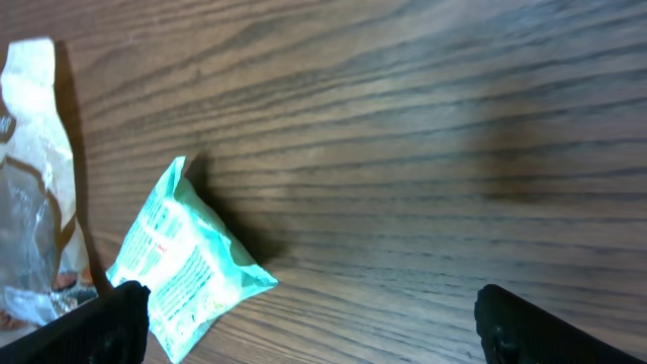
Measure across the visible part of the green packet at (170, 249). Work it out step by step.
Physical size ≈ 6.8 cm
Edge pixels: (141, 212), (221, 314)
Size in the image = sqrt((221 - 141)^2 + (314 - 212)^2) = 130 px
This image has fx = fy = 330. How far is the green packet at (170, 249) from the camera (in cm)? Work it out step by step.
Distance from the camera = focal length * physical size / size in the image = 330 * 6.8 / 130 = 17.3 cm
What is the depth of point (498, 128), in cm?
11.5
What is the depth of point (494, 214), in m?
0.122
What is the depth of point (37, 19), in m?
0.208
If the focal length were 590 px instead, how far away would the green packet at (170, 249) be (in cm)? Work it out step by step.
Distance from the camera = focal length * physical size / size in the image = 590 * 6.8 / 130 = 30.9 cm
